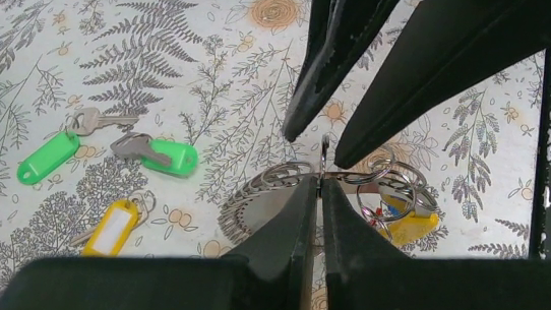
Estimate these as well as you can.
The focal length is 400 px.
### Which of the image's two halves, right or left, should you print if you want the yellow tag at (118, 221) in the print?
Left

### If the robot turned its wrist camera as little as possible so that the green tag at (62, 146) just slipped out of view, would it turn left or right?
Right

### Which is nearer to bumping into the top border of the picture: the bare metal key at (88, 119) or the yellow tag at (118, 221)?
The bare metal key

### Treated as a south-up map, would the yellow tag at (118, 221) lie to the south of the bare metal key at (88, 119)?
No

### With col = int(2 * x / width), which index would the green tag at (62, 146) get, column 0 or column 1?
Column 0

